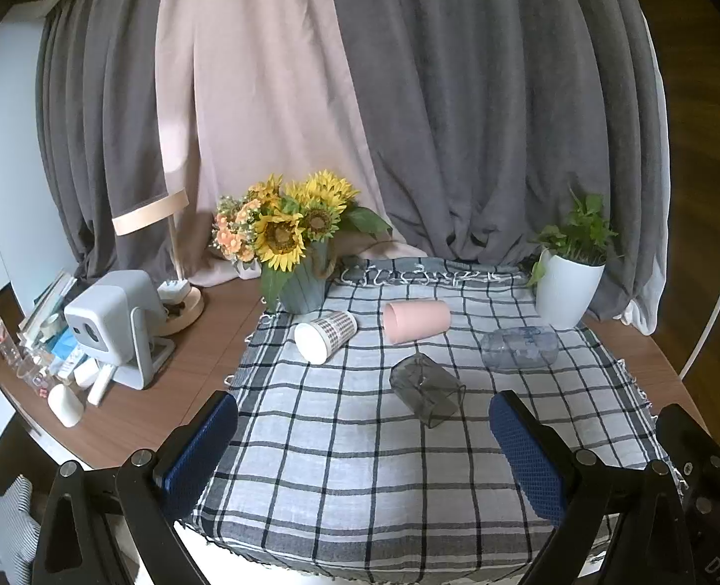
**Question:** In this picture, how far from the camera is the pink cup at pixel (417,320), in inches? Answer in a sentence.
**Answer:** The pink cup at pixel (417,320) is at a depth of 20.0 in.

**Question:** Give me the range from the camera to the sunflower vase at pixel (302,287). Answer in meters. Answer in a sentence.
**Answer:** The estimated depth of the sunflower vase at pixel (302,287) from the camera is 0.591 m.

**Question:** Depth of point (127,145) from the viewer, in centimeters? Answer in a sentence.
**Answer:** Along the camera's viewing axis, point (127,145) is 56.9 cm out.

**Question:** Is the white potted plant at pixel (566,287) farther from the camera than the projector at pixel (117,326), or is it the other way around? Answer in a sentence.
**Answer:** Between the white potted plant at pixel (566,287) and the projector at pixel (117,326), the greater distance from the camera belongs to the white potted plant.

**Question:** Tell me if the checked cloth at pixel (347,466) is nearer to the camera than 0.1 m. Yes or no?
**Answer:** No

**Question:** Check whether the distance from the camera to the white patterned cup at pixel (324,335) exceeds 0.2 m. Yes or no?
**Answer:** Yes

